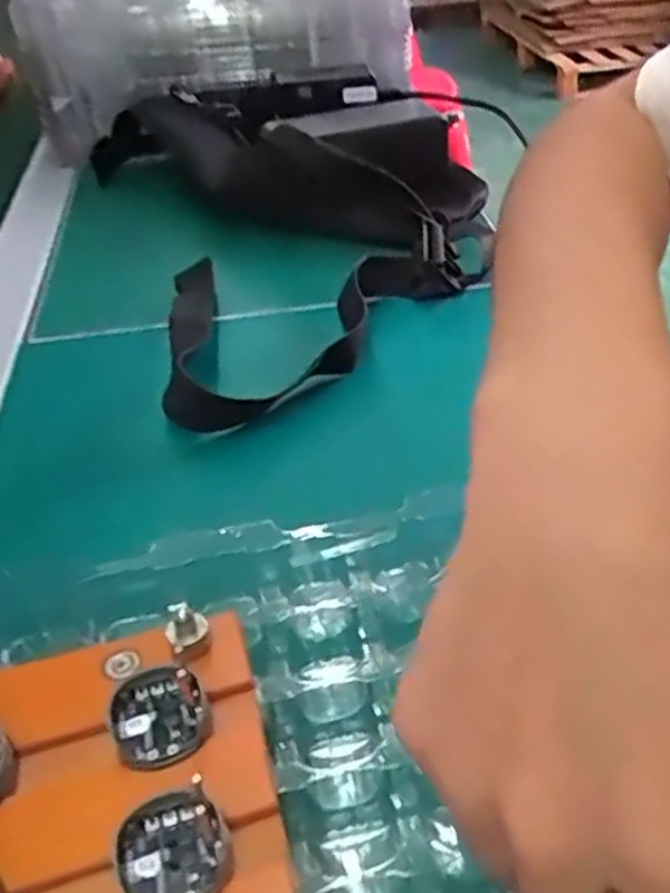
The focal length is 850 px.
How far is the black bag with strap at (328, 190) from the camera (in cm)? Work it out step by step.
Edges: (174, 280), (487, 187)
Real size: about 21.7 cm
Size in pixels = sqrt((487 - 174)^2 + (280 - 187)^2) = 327 px
Depth = focal length * real size / size in pixels = 850 * 21.7 / 327 = 56.4 cm
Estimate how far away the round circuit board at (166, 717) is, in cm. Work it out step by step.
Edges: (160, 666), (160, 768)
Real size: about 2.8 cm
Size in pixels = 768 - 666 = 102 px
Depth = focal length * real size / size in pixels = 850 * 2.8 / 102 = 23.3 cm
